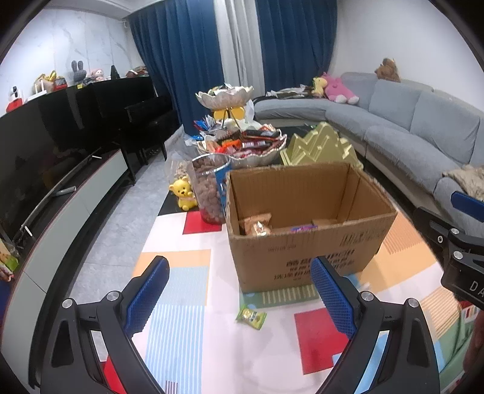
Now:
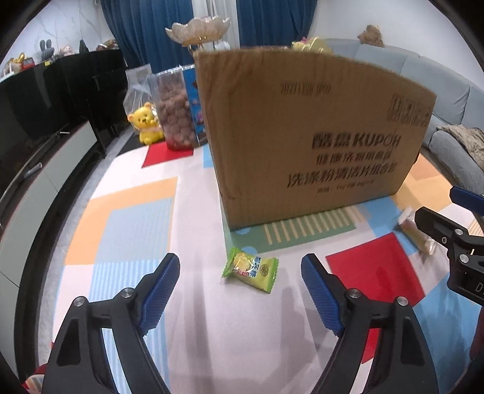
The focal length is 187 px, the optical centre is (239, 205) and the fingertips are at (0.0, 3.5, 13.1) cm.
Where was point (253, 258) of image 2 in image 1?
[252, 312]
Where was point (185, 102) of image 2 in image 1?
[217, 193]
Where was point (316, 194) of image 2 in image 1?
[293, 280]
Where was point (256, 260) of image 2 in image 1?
[254, 313]
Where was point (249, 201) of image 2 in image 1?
[253, 283]
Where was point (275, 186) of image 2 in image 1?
[267, 279]
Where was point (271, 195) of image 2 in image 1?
[265, 281]
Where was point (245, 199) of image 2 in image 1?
[251, 283]
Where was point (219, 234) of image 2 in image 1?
[236, 295]
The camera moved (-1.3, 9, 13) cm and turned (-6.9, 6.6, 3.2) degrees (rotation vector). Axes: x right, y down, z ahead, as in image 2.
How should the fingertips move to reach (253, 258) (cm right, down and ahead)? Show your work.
In image 1: (252, 312)
Lens distortion: too large to triangulate
Depth by eye ~ 14.2 cm
Right of the camera = (x - centre x) * depth / focal length = (253 - 239) * 14.2 / 187 = 1.1 cm
Down from the camera = (y - centre y) * depth / focal length = (258 - 205) * 14.2 / 187 = 4.0 cm
Offset = (right, down, depth) - fingertips = (1.1, 4.0, 14.2) - (0.0, 3.5, 13.1) = (1.1, 0.5, 1.1) cm
Between the fingers? maybe
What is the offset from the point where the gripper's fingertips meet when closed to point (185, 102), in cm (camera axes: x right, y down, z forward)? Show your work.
In image 1: (217, 193)
Lens distortion: too large to triangulate
Depth by eye ~ 24.2 cm
Right of the camera ~ -8.2 cm
Down from the camera ~ -15.6 cm
Offset = (right, down, depth) - fingertips = (-8.2, -15.6, 24.2) - (0.0, 3.5, 13.1) = (-8.2, -19.1, 11.1) cm
Between the fingers? no
